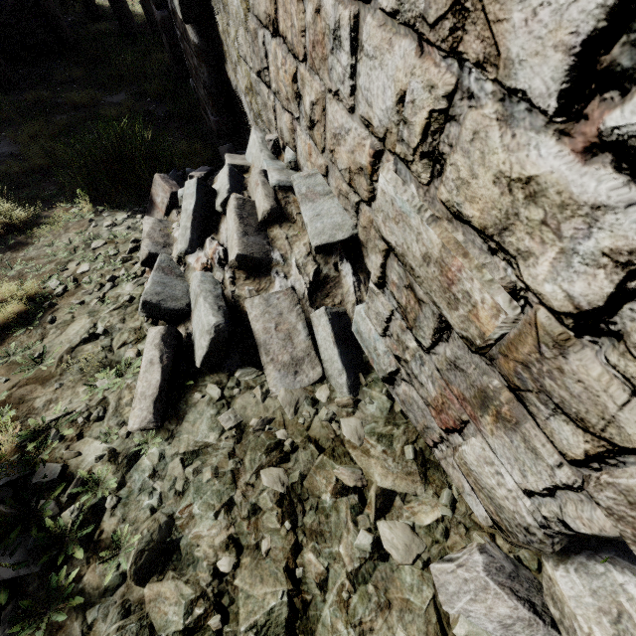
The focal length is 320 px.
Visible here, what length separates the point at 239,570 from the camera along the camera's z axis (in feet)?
4.83

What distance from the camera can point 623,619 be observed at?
42.9 inches

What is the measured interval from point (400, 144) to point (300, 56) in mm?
1663

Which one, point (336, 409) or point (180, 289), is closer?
point (336, 409)

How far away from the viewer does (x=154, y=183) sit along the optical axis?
3.53 metres

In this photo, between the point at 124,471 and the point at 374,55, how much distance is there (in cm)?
251

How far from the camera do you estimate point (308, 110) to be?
237cm

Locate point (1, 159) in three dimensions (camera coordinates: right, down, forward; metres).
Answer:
(-5.77, -2.89, 5.80)

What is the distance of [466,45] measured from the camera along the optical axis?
73cm

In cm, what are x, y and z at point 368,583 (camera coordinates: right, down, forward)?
(23, 120, 143)

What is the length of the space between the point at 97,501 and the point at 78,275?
2267mm

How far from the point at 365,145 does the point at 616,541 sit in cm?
219

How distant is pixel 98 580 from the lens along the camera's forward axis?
1457mm

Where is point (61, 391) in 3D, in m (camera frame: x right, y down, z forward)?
(-1.75, 0.50, 2.16)

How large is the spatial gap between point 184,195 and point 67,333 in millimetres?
1508

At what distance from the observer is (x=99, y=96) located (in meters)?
7.91

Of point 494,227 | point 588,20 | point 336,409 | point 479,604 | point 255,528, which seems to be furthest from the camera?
point 336,409

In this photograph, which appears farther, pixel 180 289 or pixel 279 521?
pixel 180 289

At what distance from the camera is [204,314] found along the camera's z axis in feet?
6.95

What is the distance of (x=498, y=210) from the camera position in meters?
0.81

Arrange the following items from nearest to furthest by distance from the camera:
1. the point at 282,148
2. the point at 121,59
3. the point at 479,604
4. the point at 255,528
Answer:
the point at 479,604, the point at 255,528, the point at 282,148, the point at 121,59

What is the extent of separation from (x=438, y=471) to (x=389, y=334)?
0.80m

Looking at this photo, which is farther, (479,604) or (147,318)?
(147,318)
